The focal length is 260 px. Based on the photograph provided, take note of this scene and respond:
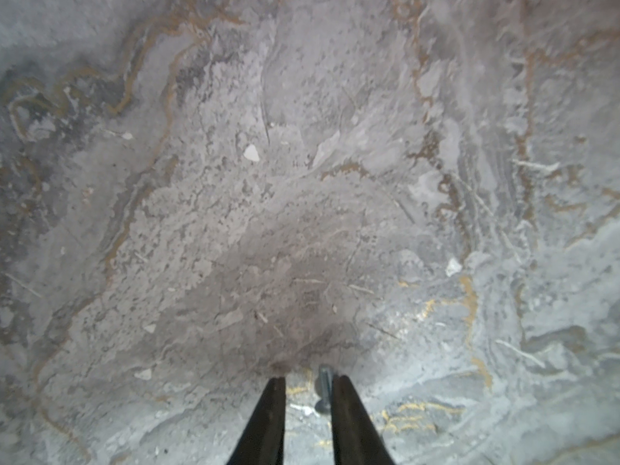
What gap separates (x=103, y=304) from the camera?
99 mm

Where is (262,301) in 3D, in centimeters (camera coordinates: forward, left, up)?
(9.8, 1.8, -2.5)

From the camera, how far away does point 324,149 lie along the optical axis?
92 millimetres

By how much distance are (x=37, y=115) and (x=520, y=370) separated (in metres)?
0.20

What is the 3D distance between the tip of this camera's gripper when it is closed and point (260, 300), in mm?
34

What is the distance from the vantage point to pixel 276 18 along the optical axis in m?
0.09

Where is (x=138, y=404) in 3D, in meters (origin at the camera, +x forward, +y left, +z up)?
(0.103, 0.069, -0.065)

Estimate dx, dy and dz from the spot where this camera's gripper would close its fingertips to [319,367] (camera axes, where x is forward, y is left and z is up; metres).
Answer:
(0.007, -0.004, 0.003)

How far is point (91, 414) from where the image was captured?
0.341 feet

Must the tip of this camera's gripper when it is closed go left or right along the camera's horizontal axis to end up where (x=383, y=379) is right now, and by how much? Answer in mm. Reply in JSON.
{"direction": "right", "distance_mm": 29}

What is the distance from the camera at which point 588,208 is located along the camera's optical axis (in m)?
0.09

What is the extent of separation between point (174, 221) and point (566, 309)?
0.15 meters

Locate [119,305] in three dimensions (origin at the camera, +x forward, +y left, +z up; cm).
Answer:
(9.9, 7.3, -2.6)

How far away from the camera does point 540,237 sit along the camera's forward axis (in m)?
0.10

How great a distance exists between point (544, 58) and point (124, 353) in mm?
180

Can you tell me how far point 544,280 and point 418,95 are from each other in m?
0.08

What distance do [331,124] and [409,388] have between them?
0.10 meters

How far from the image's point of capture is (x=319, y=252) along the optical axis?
0.315 feet

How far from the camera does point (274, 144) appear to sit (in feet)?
0.30

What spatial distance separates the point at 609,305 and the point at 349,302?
0.10 m

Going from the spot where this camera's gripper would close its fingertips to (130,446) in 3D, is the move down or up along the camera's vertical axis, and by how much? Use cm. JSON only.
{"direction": "down", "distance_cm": 3.1}

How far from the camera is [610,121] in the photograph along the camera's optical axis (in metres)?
0.09
